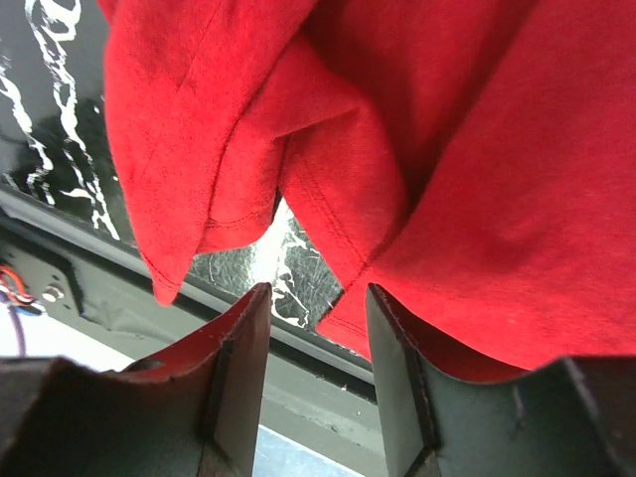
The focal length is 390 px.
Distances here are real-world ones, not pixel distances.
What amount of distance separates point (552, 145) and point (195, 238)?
5.67 inches

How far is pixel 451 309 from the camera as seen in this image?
0.543 feet

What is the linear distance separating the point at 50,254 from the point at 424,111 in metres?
0.288

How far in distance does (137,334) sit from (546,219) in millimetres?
307

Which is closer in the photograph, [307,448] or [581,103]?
[581,103]

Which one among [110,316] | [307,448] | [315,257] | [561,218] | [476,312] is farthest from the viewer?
[307,448]

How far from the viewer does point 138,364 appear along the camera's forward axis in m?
0.077

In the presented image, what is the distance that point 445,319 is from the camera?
0.170m

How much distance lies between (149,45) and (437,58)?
0.291 ft

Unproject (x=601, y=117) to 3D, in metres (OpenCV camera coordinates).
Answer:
(0.077, -0.035, 0.106)

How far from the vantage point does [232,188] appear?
0.481 feet

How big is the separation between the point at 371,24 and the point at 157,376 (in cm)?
10.5

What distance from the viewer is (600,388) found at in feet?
0.107

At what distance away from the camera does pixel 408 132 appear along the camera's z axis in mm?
128

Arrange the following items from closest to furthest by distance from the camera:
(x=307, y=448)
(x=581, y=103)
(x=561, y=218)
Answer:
1. (x=581, y=103)
2. (x=561, y=218)
3. (x=307, y=448)

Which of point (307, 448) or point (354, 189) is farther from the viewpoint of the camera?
point (307, 448)

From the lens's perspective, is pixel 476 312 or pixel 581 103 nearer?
pixel 581 103

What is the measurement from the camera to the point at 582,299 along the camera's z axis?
0.146 m

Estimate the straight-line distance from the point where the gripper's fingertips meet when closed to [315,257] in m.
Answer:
0.044

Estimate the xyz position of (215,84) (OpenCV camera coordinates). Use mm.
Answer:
(-33, -49, 121)

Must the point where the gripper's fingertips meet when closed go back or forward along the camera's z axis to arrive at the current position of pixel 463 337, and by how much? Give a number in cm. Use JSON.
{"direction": "forward", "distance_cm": 2.5}

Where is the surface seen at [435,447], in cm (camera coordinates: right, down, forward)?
(1.9, 3.5, 6.5)

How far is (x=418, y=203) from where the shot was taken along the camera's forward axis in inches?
5.55

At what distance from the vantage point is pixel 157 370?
0.233ft

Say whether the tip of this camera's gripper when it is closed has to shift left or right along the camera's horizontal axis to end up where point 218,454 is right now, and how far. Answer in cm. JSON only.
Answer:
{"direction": "left", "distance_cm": 1.9}

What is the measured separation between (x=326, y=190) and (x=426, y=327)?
65 mm

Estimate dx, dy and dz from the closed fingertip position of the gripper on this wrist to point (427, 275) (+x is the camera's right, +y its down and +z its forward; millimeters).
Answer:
(45, -6, 9)
